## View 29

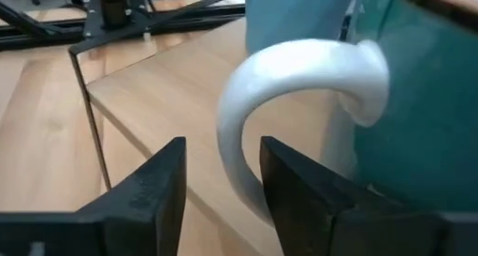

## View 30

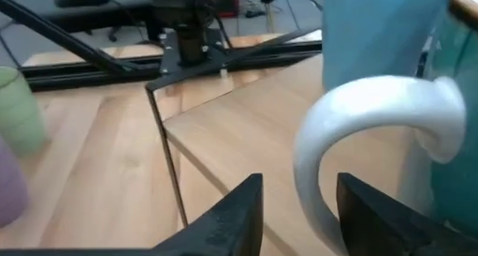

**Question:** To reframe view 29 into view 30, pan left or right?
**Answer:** left

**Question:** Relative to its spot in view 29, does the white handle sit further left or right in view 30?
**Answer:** right

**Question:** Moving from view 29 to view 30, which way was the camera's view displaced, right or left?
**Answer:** left

